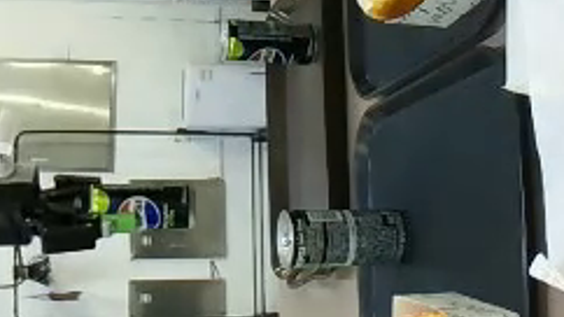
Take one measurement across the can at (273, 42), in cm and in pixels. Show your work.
Physical span ~ 11.5 cm
Edges: (221, 40), (315, 45)
Span in pixels = sqrt((315 - 221)**2 + (45 - 40)**2) = 94 px
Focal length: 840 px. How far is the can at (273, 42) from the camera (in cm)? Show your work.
Depth = focal length * physical span / span in pixels = 840 * 11.5 / 94 = 102.8 cm
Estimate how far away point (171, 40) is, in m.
3.69
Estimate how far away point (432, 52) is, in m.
0.73
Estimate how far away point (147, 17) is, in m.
3.67
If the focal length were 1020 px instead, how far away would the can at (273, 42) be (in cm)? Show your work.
Depth = focal length * physical span / span in pixels = 1020 * 11.5 / 94 = 124.8 cm
